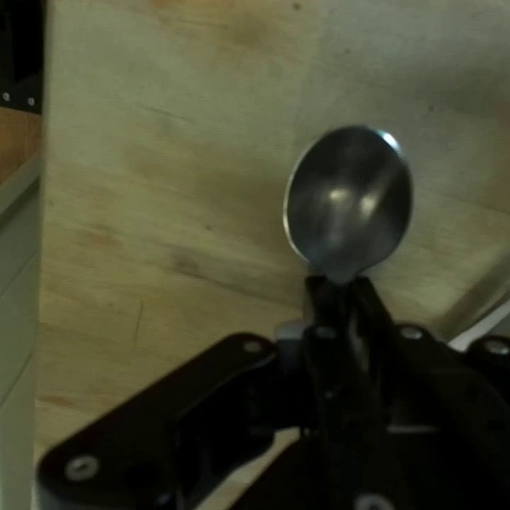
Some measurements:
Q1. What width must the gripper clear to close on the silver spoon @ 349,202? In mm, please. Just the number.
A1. 39

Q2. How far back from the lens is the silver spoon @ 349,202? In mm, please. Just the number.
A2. 149

